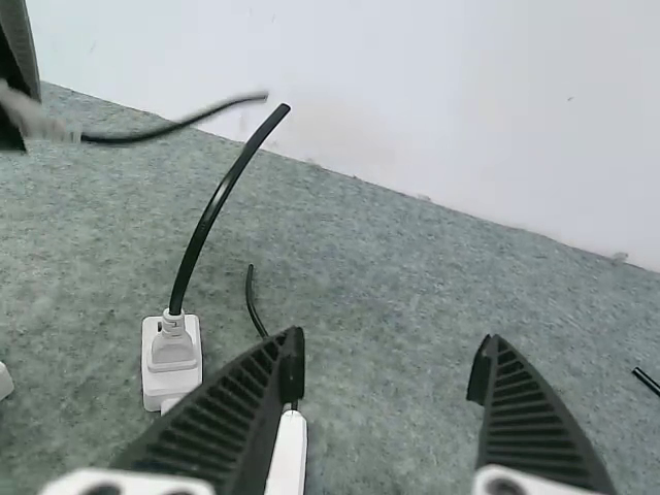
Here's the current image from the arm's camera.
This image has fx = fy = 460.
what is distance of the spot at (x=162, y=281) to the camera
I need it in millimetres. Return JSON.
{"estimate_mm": 313}
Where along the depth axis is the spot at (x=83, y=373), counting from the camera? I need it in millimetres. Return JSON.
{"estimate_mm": 247}
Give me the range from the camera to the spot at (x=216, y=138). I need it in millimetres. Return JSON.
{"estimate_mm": 498}
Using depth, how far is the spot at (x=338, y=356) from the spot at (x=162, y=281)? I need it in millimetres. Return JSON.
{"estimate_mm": 129}
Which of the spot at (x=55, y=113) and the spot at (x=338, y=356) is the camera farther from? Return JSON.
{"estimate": "spot at (x=55, y=113)"}
